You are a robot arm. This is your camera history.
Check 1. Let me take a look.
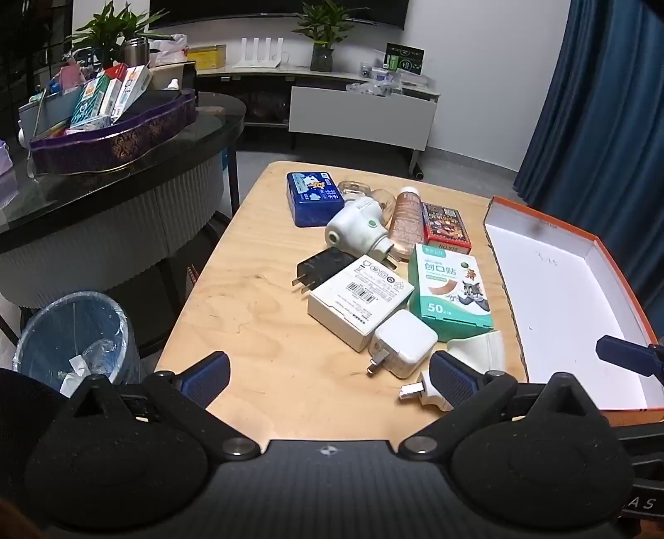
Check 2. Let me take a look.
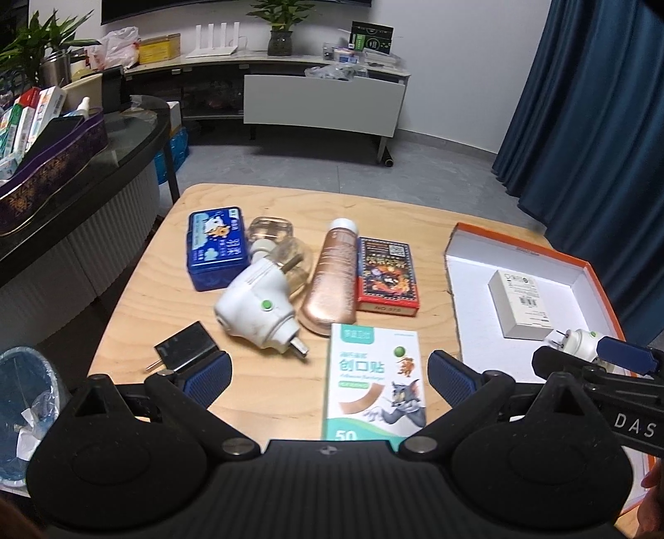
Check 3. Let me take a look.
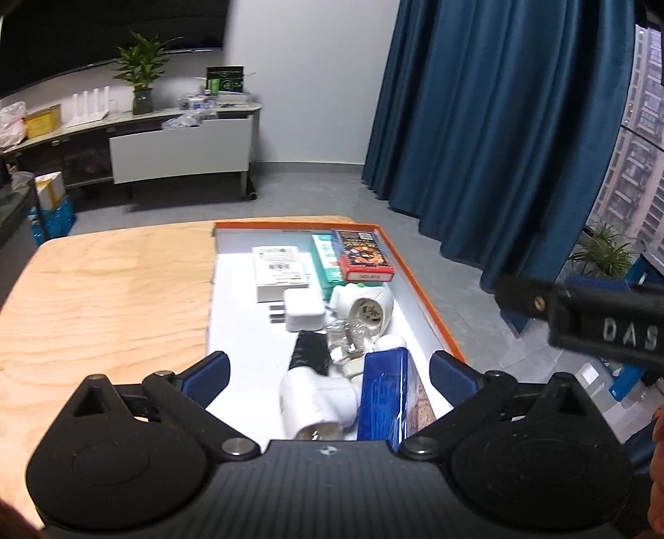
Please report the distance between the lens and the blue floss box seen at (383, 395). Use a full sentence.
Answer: The blue floss box seen at (383, 395) sits 201 mm from the camera.
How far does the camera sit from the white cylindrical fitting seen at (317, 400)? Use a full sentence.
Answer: From the lens, the white cylindrical fitting seen at (317, 400) is about 213 mm away.
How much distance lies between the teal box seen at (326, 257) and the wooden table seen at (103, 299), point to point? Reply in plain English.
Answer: Straight-line distance, the teal box seen at (326, 257) to the wooden table seen at (103, 299): 286 mm.
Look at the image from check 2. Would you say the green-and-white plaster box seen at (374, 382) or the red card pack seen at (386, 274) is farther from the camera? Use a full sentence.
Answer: Comparing how far the green-and-white plaster box seen at (374, 382) and the red card pack seen at (386, 274) are from the camera, the farther is the red card pack.
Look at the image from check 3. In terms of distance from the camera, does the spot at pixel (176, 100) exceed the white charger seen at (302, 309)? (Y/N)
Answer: Y
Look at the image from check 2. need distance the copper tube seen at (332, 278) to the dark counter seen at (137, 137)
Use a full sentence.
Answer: The distance of the copper tube seen at (332, 278) from the dark counter seen at (137, 137) is about 391 mm.
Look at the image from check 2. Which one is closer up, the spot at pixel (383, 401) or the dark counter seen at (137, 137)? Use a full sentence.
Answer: Of the spot at pixel (383, 401) and the dark counter seen at (137, 137), the one in front from the camera's view is the spot at pixel (383, 401).
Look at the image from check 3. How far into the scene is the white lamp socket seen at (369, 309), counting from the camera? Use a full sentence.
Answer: The estimated depth of the white lamp socket seen at (369, 309) from the camera is 312 mm.
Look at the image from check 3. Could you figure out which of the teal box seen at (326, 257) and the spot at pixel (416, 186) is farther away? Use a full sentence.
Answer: Of the two, the teal box seen at (326, 257) and the spot at pixel (416, 186), the farther is the spot at pixel (416, 186).
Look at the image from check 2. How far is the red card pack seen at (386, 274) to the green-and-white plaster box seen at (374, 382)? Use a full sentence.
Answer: Measured point to point, the red card pack seen at (386, 274) and the green-and-white plaster box seen at (374, 382) are 121 mm apart.
